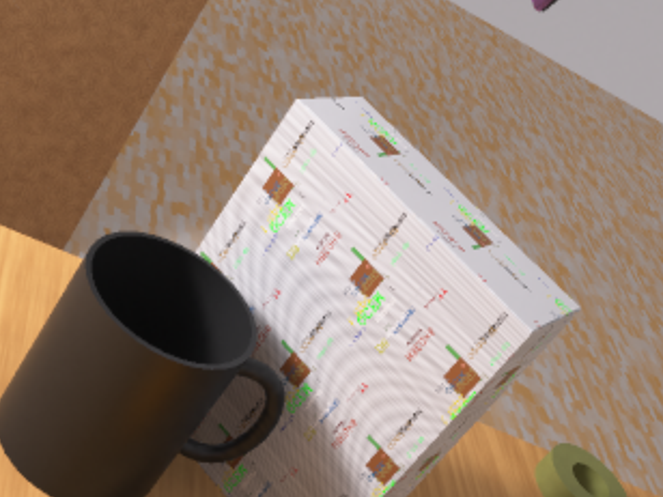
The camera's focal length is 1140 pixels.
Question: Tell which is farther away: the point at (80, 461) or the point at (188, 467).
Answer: The point at (188, 467).

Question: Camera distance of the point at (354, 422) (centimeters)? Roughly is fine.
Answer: 56 centimeters.

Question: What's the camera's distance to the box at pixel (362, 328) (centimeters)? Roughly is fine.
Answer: 55 centimeters.

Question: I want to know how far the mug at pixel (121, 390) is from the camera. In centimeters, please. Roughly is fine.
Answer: 50 centimeters.

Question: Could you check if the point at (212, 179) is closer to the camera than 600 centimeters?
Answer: Yes.

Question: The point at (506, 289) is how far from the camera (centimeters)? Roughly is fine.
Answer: 52 centimeters.

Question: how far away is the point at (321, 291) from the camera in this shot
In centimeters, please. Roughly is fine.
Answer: 56 centimeters.

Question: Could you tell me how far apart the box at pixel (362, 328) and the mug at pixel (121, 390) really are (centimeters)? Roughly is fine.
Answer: 12 centimeters.

